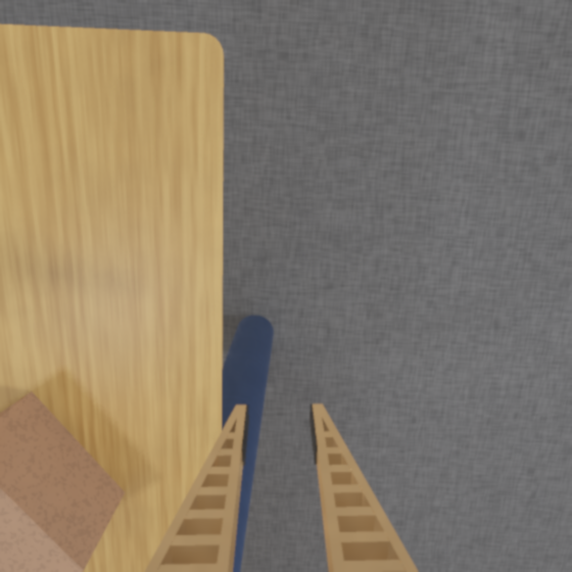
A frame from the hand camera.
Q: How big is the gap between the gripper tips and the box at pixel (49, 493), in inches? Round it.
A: 7 inches
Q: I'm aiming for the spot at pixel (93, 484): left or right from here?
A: Left
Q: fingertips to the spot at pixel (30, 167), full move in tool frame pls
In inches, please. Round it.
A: 6 inches left; 3 inches up; 4 inches forward
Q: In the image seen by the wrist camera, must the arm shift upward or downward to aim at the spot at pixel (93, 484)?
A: Down
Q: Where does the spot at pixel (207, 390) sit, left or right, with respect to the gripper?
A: Left
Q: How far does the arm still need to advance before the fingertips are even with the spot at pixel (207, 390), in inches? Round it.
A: 4 inches
